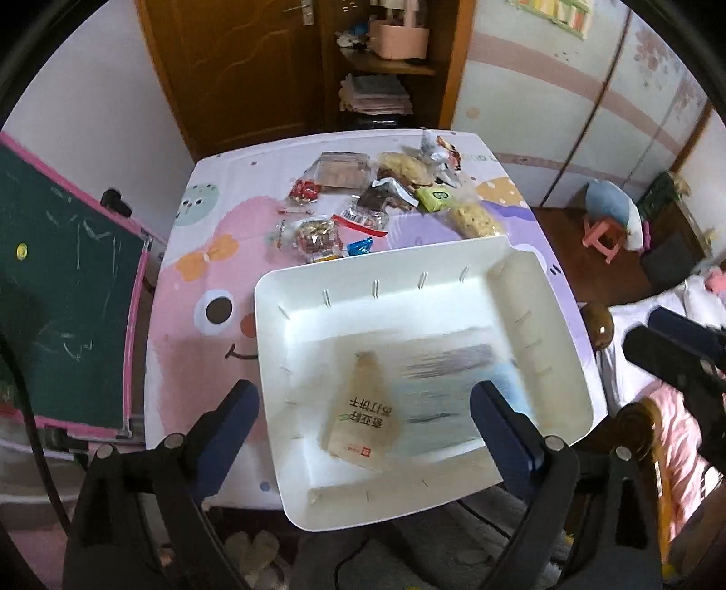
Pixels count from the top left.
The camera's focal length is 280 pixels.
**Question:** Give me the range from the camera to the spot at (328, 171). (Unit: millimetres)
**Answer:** 383

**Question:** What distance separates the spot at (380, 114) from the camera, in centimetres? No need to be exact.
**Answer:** 98

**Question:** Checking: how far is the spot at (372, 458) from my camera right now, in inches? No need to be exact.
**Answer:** 10

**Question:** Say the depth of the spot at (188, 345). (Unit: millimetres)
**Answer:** 320

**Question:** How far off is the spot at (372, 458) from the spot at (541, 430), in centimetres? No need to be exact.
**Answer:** 21

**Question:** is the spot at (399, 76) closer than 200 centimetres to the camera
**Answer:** yes

